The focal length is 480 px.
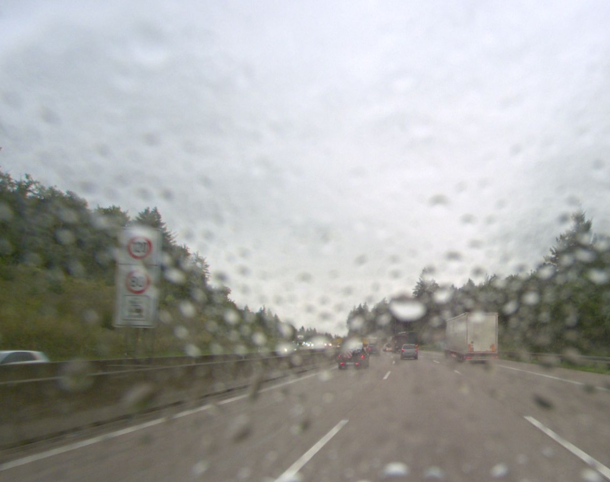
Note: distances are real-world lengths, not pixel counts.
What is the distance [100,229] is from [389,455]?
39.0ft

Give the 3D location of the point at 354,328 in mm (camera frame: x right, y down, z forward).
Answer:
(2957, 5085, 28447)

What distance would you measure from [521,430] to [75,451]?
725cm

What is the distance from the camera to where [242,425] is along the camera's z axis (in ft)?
31.8

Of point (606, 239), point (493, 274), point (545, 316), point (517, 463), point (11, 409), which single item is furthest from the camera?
point (606, 239)

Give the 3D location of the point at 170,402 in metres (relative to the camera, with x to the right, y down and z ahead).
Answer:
(-3.56, 4.39, 13.82)

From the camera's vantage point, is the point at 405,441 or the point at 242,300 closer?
the point at 405,441

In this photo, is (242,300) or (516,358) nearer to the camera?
(242,300)

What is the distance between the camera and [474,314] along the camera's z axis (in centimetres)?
3422

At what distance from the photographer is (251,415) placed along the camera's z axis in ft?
35.8

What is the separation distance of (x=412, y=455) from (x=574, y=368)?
76.0 feet

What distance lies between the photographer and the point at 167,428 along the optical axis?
991cm

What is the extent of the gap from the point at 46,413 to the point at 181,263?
6873mm

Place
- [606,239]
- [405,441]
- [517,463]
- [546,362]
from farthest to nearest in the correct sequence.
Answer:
[606,239], [546,362], [405,441], [517,463]

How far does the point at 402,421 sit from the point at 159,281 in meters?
8.41

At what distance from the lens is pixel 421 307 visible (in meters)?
35.5

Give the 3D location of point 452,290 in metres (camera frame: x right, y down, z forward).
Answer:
(11.12, 3.48, 34.98)

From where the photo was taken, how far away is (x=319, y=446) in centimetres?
716

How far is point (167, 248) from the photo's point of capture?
49.1ft

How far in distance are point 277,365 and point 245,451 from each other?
648 inches

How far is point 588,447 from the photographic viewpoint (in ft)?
18.8

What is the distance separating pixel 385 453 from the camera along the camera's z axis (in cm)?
642
